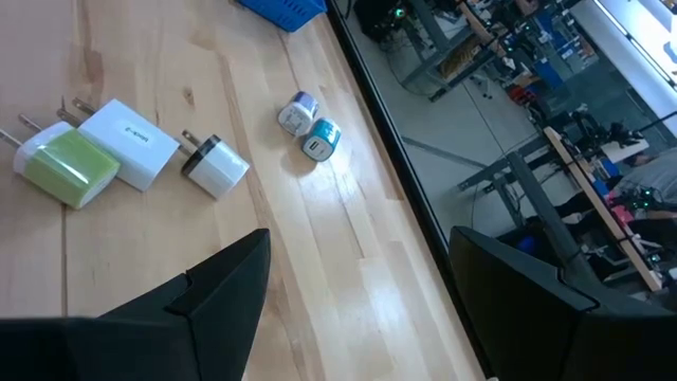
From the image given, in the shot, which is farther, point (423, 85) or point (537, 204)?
point (423, 85)

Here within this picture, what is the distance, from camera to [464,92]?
473.9 centimetres

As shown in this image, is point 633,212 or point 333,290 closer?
point 333,290

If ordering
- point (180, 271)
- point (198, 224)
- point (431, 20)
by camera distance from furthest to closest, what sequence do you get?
point (431, 20) > point (198, 224) > point (180, 271)

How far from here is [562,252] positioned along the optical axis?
2228 millimetres

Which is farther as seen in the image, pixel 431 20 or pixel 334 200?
pixel 431 20

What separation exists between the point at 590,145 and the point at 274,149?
10.455 feet

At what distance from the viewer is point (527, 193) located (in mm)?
2541

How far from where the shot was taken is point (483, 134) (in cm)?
435.1

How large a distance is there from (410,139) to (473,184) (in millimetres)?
753

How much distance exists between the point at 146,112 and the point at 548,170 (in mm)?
3347

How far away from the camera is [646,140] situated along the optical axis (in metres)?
2.647

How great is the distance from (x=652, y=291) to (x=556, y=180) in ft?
3.458

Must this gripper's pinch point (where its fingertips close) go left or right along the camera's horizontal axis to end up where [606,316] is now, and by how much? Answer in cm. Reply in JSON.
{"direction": "right", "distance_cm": 3.3}

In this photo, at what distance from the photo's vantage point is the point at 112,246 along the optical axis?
190 mm

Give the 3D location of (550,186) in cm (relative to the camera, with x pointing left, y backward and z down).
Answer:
(-183.7, -293.0, -0.8)

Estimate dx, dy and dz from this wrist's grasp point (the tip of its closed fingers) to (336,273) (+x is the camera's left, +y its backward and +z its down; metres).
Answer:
(0.010, -0.188, 0.056)

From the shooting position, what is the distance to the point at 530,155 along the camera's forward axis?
2931mm

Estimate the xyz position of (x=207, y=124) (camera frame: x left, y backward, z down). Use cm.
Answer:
(10.6, -28.3, -5.2)

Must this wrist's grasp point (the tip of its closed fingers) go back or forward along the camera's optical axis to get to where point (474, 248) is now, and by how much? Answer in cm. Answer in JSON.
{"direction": "back", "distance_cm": 1.8}

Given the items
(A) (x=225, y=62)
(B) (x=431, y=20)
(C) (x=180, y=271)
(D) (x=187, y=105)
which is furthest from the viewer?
(B) (x=431, y=20)

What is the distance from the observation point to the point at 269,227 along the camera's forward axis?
0.895 ft

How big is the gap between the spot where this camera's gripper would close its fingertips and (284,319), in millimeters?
157

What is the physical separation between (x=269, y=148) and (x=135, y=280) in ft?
0.537

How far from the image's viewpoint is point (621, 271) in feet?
7.541

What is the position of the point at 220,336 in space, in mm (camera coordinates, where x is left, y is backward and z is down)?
(24, -70, 30)

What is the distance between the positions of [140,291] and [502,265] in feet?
0.614
